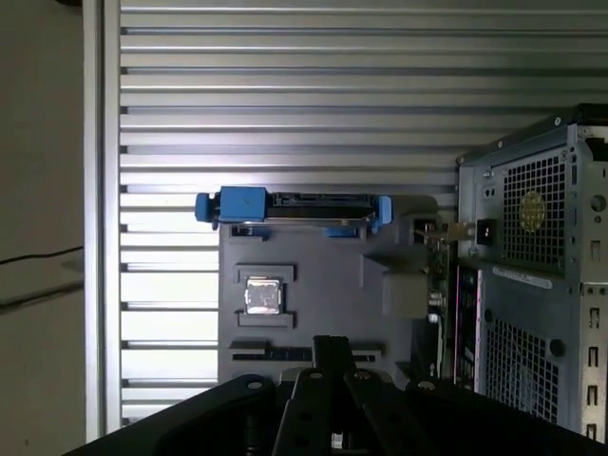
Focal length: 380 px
Q1. What's the 3D distance pixel [301, 241] to the small square silver processor chip seen at [262, 294]? Reply in plain English.
A1. It comes to 0.064 metres.

Q2. Who is nearer to the camera, the hard drive seen at [294, 204] or the small square silver processor chip seen at [262, 294]? Reply in plain English.
A2. The hard drive, by the look of it.

Q3. closer to camera: pixel [429, 346] or pixel [449, 119]? Reply in plain English.
A3. It looks like pixel [429, 346] is nearer.

Q4. Which is further into the scene, pixel [307, 291] or pixel [287, 206]? Reply in plain English.
A4. I'd go with pixel [307, 291].

Q5. What is the distance between the camera and pixel [26, 105]? Reply in plain English.
A5. Estimated at 1.178 metres.

Q6. Find the distance between pixel [307, 85] and the camera. Reply in plain English.
A6. Close to 0.376 metres.

